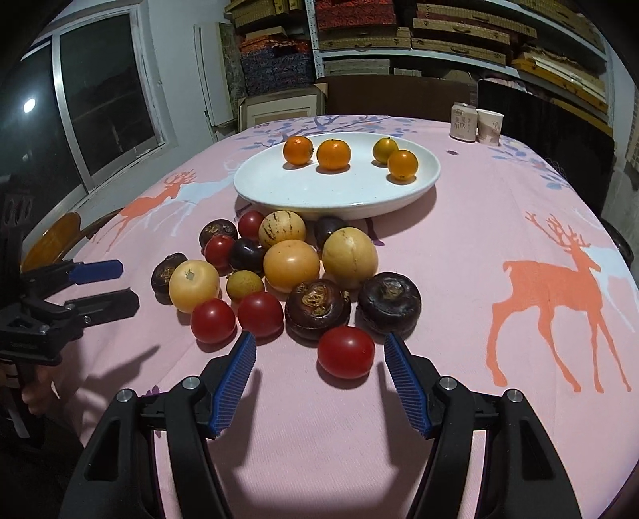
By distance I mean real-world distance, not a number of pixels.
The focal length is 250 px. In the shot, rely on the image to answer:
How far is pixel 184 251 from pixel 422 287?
0.23 meters

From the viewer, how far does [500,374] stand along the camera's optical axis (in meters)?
0.11

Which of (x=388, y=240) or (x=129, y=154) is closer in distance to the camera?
(x=388, y=240)

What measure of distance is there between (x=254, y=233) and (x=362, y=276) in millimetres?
114

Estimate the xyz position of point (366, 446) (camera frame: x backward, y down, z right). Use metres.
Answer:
(-0.100, 0.088, 0.023)

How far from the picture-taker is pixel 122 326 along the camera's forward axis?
0.17 m

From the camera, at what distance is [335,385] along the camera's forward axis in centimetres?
12.8

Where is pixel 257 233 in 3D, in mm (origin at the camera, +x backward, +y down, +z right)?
(-219, -36, -59)

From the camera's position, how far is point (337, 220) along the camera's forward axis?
202 mm

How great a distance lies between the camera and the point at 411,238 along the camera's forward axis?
0.697 feet

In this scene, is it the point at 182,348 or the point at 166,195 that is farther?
the point at 166,195

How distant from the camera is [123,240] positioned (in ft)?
0.89

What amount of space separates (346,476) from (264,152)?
1.283 feet

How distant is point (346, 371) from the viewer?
4.68 inches

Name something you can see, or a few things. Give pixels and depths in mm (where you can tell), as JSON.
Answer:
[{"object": "can", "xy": [463, 121], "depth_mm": 411}, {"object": "red tomato", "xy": [346, 353], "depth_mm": 119}, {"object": "white oval plate", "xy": [279, 191], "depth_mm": 291}, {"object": "paper cup", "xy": [489, 126], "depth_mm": 392}, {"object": "chair", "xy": [55, 238]}]

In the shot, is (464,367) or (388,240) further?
(388,240)

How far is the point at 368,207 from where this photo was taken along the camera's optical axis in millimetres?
196

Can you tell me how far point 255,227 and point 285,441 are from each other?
17.8 cm
